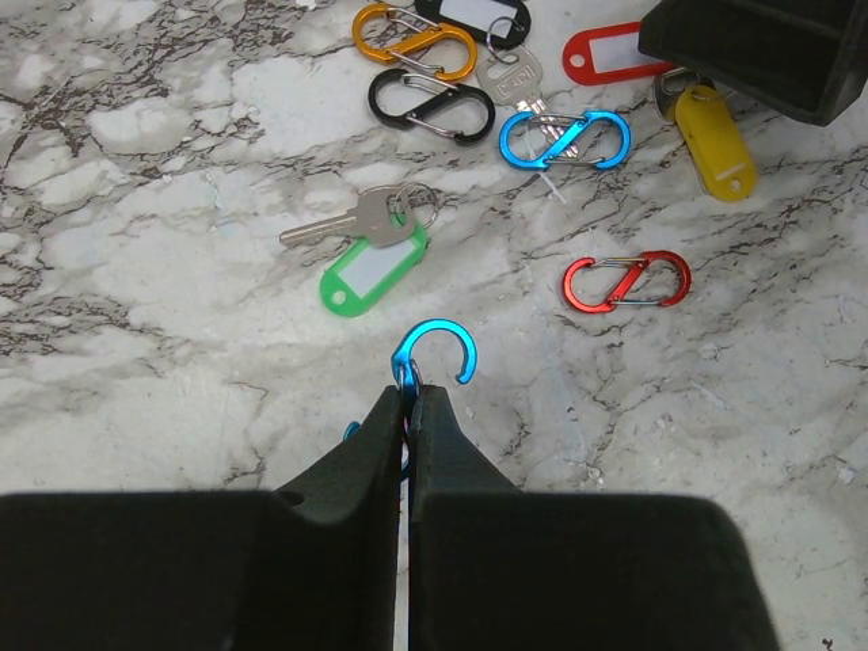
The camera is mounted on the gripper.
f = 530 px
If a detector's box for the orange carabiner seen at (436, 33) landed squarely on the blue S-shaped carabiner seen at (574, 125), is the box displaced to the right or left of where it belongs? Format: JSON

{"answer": "right"}

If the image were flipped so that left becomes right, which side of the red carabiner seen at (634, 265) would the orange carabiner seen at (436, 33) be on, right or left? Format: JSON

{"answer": "right"}

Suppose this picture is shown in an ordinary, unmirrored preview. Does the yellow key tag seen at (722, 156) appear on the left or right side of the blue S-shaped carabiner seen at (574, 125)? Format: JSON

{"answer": "right"}

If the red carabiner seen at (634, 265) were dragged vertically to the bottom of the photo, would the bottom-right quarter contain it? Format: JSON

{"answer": "yes"}

